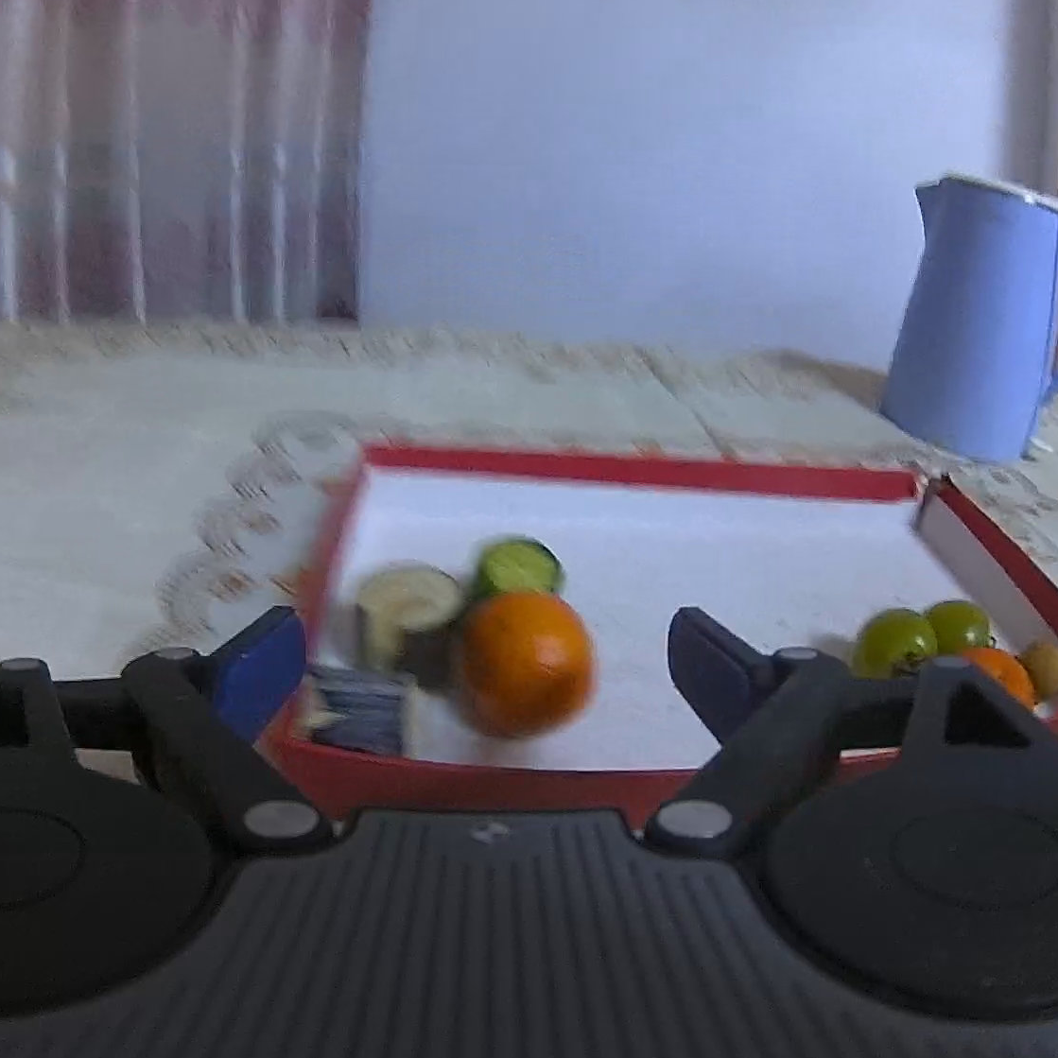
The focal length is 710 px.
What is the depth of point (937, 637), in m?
0.228
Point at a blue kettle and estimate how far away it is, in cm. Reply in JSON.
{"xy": [973, 377], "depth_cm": 47.7}
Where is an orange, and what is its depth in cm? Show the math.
Location: (527, 650)
Edges: (460, 663), (593, 663)
Span in the image = 593 - 460 = 133 px
Actual span ≈ 3.9 cm
Depth = focal length × actual span / span in the image = 710 × 3.9 / 133 = 20.8 cm
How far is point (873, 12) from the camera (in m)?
0.841
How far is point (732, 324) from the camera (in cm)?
113.0
